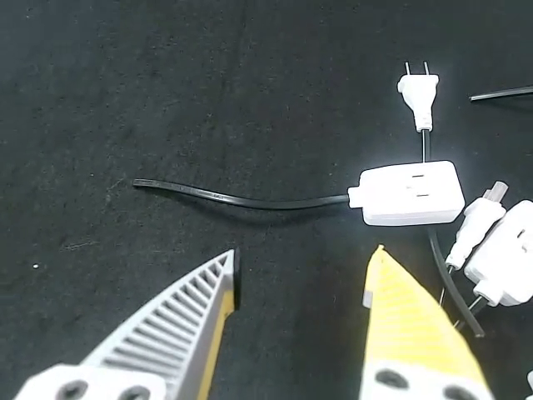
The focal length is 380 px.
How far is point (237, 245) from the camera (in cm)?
21.2
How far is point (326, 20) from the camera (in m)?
0.288
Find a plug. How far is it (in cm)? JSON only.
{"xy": [417, 89], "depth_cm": 24.6}
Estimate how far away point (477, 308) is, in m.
0.190
